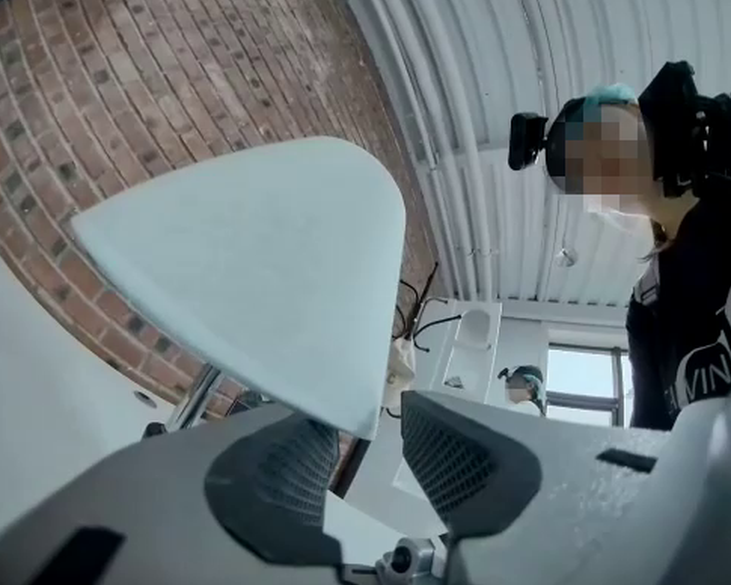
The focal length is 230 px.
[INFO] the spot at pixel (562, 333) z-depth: 210 centimeters
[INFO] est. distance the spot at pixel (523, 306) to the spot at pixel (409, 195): 202 centimeters
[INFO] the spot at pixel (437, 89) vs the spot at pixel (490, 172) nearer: the spot at pixel (437, 89)
